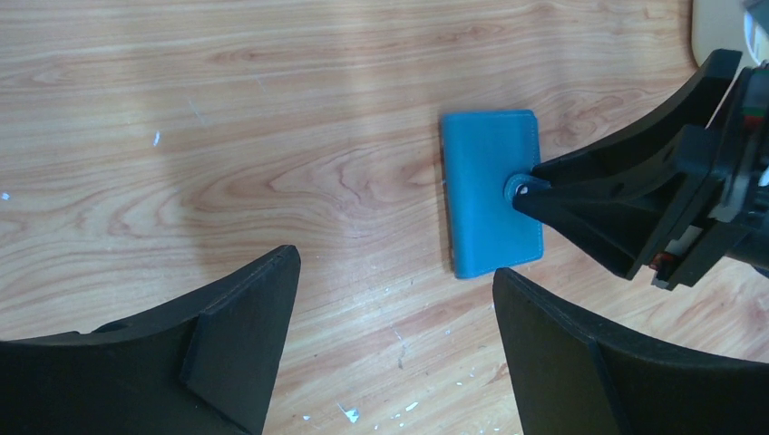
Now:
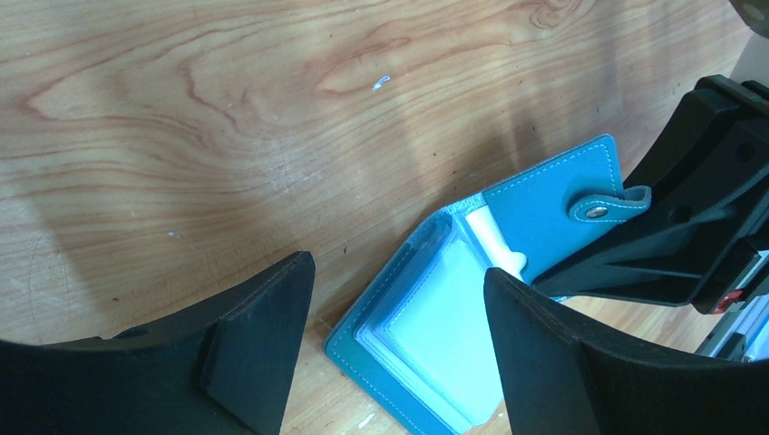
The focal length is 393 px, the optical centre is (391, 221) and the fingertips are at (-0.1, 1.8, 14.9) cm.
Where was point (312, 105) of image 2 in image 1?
[403, 191]
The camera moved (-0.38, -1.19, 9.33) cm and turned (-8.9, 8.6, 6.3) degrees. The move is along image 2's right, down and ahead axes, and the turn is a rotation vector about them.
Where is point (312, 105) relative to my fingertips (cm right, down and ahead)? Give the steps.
Same point in image 1: (403, 191)
Lens distortion: small
Corrected for the turn = (403, 191) rotated by (8.9, -8.6, -6.3) degrees = (336, 130)
Parallax in y = 130 - 105 = 25 px
Pixels from centre = 130 - 221 = -91 px
Depth = (focal length * move down - pixels from centre * move ahead) / parallax = (393 * (-1.19) - (-91) * 9.33) / 25 = (-467.67 - (-849.03)) / 25 = 381.36 / 25 = 15.3 cm
Right of the camera = (x - centre x) * depth / focal length = (312 - 391) * 15.3 / 393 = -3.1 cm
Down from the camera = (y - centre y) * depth / focal length = (105 - 221) * 15.3 / 393 = -4.5 cm
From the fingertips = (right, down, depth) - fingertips = (-3.1, -4.5, 15.3) - (-0.1, 1.8, 14.9) = (-3.0, -6.3, 0.4) cm
Would the fingertips close on that exact spot? no
